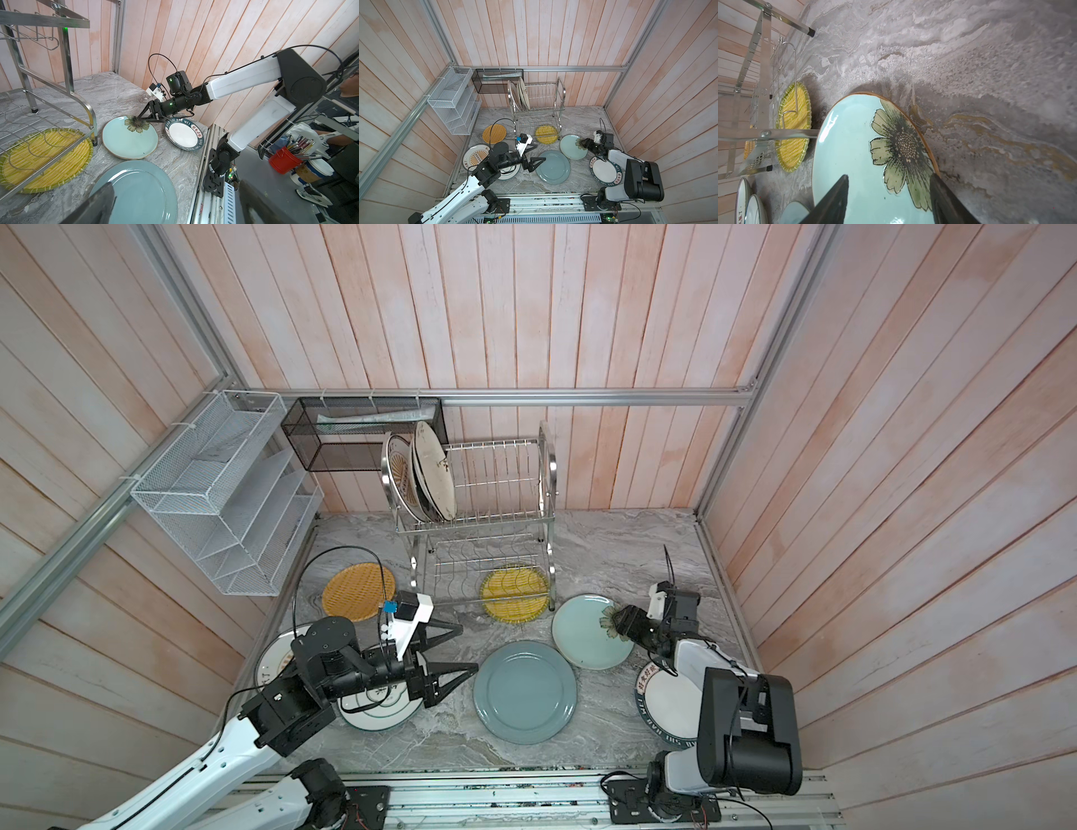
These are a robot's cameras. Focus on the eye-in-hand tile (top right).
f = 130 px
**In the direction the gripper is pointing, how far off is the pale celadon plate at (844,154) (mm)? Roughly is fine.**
Around 75 millimetres to go.

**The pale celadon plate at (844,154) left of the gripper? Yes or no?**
yes

